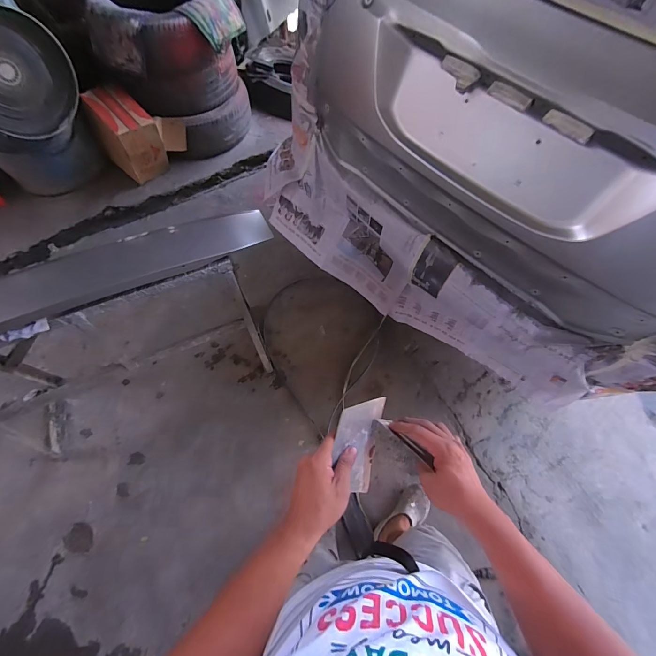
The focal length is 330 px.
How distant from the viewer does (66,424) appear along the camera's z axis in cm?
146.4

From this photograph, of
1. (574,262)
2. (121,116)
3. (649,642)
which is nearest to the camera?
(574,262)

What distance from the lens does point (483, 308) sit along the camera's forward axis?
3.598 ft

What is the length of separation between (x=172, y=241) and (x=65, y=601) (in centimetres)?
138.8

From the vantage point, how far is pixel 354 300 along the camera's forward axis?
174.2 cm

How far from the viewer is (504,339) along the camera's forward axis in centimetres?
109.3

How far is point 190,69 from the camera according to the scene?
77.59 inches

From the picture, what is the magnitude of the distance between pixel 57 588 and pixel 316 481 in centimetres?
148.7

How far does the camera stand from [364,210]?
1270 millimetres

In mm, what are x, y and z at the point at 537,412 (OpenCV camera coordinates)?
(1043, 422, 1636)

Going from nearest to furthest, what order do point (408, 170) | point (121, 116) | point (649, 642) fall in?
1. point (408, 170)
2. point (649, 642)
3. point (121, 116)

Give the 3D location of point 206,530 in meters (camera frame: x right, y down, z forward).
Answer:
(-0.485, 0.806, 1.306)

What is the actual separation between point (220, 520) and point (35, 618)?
67.8cm

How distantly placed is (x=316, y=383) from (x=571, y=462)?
125.4 cm

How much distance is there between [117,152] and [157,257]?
122.9cm

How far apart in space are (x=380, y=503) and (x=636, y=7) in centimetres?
152.0

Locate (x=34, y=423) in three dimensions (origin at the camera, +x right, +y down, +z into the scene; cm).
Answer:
(-128.0, 41.6, 142.7)

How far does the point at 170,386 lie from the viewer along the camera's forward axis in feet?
5.139

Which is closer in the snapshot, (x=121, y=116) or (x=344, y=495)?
(x=344, y=495)

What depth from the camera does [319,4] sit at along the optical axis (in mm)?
1009

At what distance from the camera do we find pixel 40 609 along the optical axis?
118.3cm

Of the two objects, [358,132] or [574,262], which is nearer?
[574,262]

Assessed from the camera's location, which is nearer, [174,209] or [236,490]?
[236,490]
